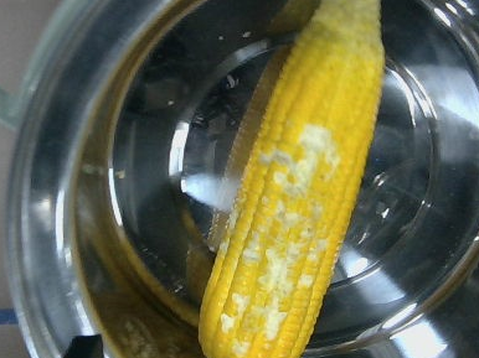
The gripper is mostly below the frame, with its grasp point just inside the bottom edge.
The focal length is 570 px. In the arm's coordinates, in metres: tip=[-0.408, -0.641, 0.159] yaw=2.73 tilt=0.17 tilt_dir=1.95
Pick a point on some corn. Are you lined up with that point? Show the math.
Corn: pixel (278, 250)
Going straight down, the gripper lands at: (238, 241)
Gap right in the picture: about 0.015 m
Gap up in the picture: about -0.002 m
Picture right, in the arm's axes = (cos(yaw), sin(yaw)) = (cos(2.73), sin(2.73)) = (-0.916, 0.400)
Picture up, in the arm's axes = (-sin(yaw), cos(yaw)) = (-0.400, -0.916)
Move = gap right * picture right + gap up * picture up = 0.015 * (-0.916, 0.400) + (-0.002) * (-0.400, -0.916) = (-0.013, 0.008) m
Goal = tip + move = (-0.408, -0.641) + (-0.013, 0.008) = (-0.421, -0.633) m
Distance to move = sqrt((-0.013)^2 + 0.008^2) = 0.015 m
Lined up (within 0.02 m)? 0.015 < 0.02, so yes
